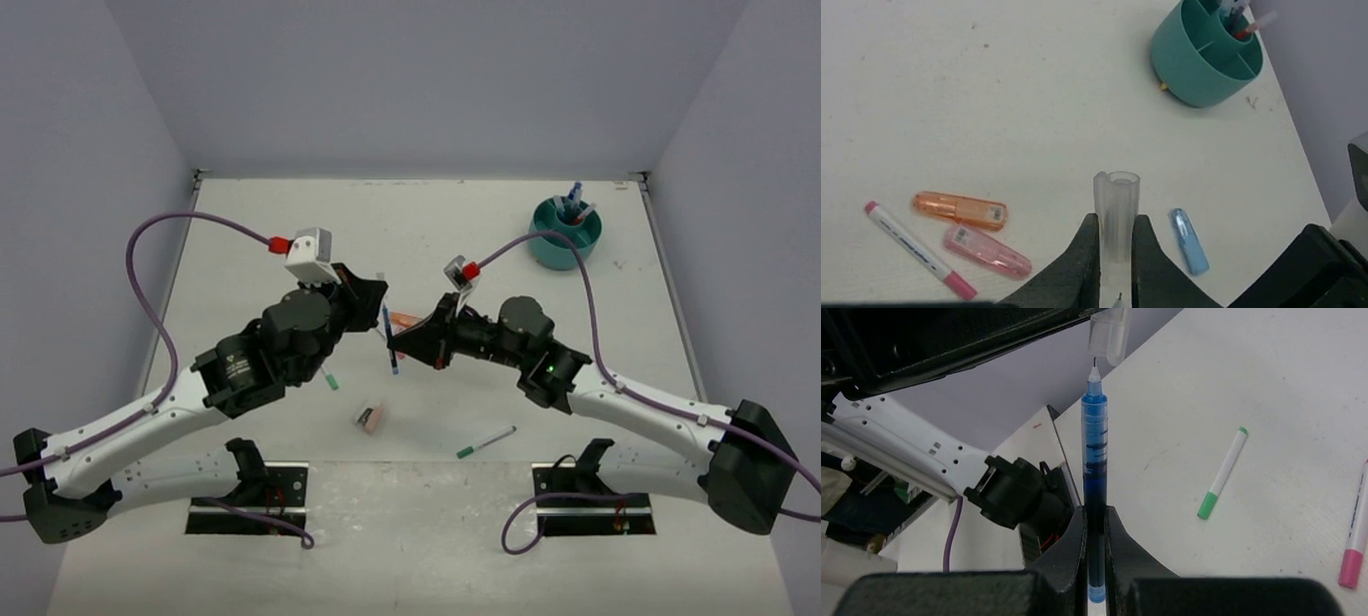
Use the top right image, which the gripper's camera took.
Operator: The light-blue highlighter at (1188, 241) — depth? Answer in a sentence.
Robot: From the look of it, the light-blue highlighter at (1188, 241) is 55.2 centimeters from the camera.
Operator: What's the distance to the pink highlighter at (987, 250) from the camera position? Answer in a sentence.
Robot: Looking through the camera, the pink highlighter at (987, 250) is about 41.7 centimeters away.
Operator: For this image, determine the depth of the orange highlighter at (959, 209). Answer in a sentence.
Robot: Measured from the camera, the orange highlighter at (959, 209) is 41.7 centimeters away.
